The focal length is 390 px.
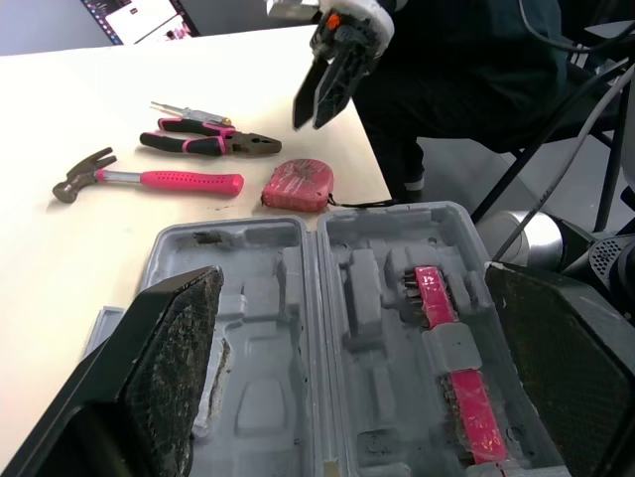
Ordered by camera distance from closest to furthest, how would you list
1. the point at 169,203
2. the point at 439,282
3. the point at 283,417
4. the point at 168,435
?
the point at 168,435 → the point at 283,417 → the point at 439,282 → the point at 169,203

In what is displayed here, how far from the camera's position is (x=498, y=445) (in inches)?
7.42

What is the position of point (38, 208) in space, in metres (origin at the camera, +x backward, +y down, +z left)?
(-0.361, -0.033, 0.266)

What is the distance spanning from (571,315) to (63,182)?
1.370ft

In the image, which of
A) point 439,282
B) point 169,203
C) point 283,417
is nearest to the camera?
point 283,417

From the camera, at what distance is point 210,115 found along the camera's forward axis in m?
0.434

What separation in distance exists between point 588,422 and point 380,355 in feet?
0.553

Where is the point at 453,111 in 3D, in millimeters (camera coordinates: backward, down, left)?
(-815, -276, -281)

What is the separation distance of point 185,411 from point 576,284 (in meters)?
0.080

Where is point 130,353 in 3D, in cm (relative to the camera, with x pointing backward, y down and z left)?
(-6.1, 1.7, 3.0)

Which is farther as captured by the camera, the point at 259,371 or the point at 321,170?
the point at 321,170

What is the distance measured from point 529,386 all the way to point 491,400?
15.0 cm

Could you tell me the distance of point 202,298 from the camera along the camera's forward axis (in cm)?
8.8

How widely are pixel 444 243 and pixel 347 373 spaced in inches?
4.95

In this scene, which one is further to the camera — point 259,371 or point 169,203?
point 169,203

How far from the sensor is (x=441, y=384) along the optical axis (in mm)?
217

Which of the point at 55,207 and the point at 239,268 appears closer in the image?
the point at 239,268

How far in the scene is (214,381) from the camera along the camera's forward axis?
219 millimetres

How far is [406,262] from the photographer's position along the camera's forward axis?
272 millimetres

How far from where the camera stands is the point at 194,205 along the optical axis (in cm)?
34.7

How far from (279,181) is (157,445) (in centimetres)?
29.4

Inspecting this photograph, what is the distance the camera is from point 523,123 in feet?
2.703

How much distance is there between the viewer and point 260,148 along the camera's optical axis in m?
0.391
